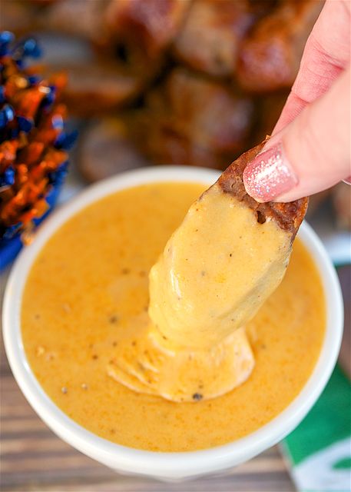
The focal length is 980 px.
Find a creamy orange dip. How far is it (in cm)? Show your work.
Location: (117, 317)
Opposite edges: (29, 277), (303, 383)
Size in the image = sqrt((303 - 29)^2 + (383 - 277)^2) = 294 px
True size ≈ 8.7 cm
Depth = focal length * true size / size in the image = 980 * 8.7 / 294 = 29.0 cm
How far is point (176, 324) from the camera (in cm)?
26.3
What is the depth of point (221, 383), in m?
0.277
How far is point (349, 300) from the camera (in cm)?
33.5
